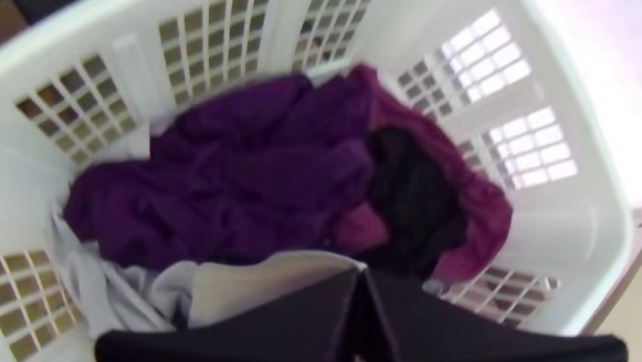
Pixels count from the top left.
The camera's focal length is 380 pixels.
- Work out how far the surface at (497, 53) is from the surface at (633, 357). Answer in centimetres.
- Roughly 37.5 centimetres in a straight line.
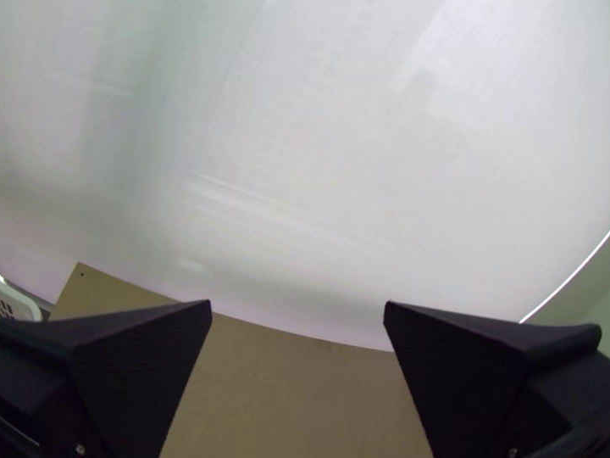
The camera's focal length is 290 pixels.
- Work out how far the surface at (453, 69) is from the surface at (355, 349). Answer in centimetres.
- Roughly 66.0 centimetres in a straight line.
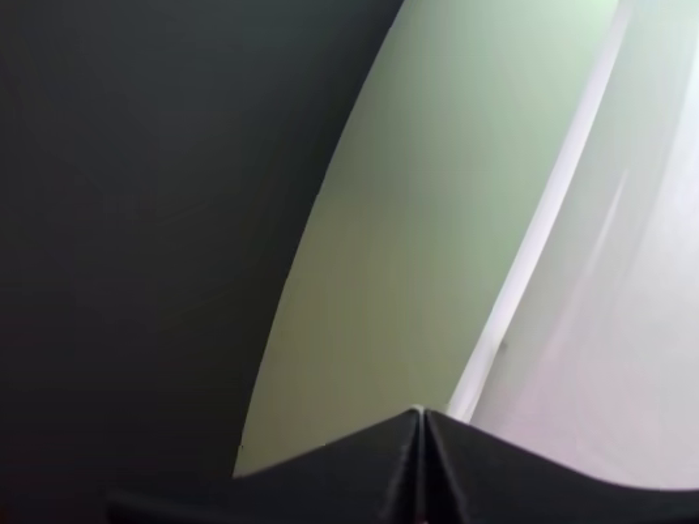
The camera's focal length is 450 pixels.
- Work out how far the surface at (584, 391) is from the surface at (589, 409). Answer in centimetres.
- Roughly 2.7 centimetres in a straight line.
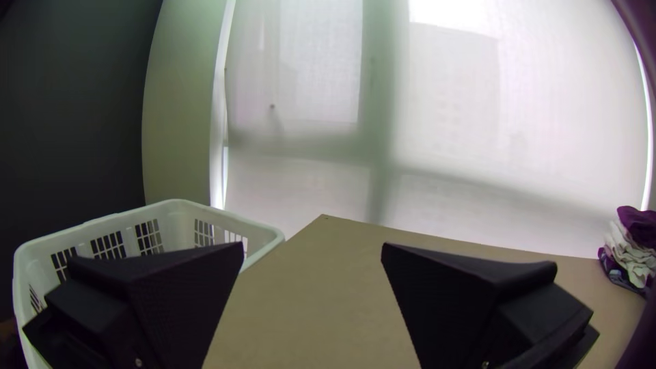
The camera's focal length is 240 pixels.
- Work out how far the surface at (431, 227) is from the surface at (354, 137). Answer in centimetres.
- Roughly 32.2 centimetres in a straight line.
